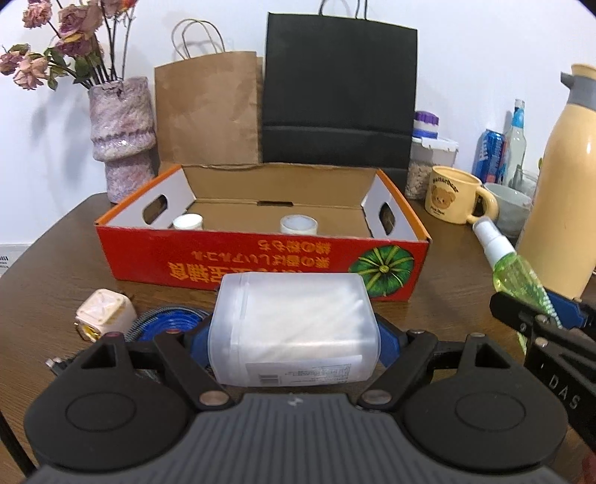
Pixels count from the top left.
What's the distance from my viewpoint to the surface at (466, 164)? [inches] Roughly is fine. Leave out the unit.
23

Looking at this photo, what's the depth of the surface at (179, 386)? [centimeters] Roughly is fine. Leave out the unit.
7

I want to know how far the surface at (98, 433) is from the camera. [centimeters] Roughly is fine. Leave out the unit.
4

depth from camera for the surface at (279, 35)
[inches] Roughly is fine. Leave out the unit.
13

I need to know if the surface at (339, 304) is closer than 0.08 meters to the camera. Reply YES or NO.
NO.

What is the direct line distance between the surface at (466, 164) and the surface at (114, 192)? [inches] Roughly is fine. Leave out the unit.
31

